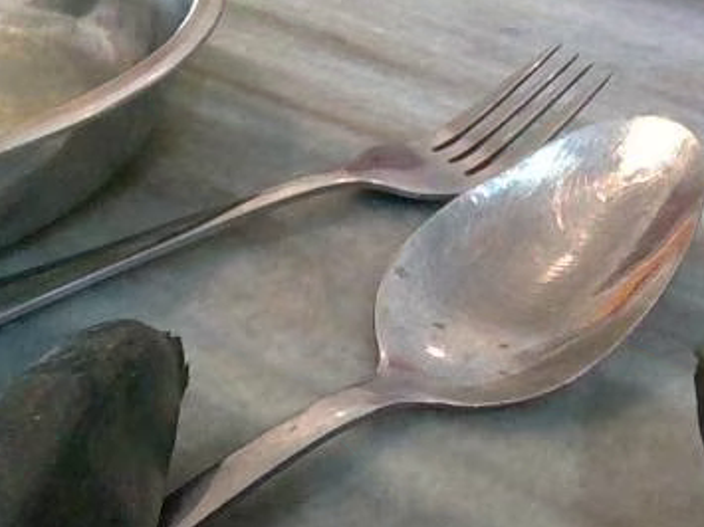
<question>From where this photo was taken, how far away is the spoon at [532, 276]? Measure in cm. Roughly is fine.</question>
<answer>12</answer>
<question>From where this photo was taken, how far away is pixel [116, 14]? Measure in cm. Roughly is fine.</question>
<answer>20</answer>
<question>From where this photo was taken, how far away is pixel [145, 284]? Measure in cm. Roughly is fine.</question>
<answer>14</answer>
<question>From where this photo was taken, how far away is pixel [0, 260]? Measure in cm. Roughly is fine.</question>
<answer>14</answer>
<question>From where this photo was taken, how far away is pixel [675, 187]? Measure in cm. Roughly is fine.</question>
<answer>13</answer>
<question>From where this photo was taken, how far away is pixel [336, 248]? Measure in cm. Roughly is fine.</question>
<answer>14</answer>
